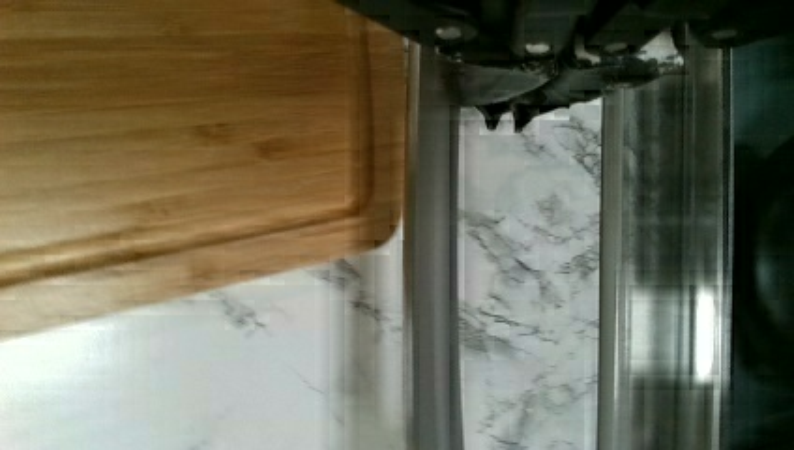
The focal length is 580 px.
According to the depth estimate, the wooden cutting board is 18.3 cm from the camera.
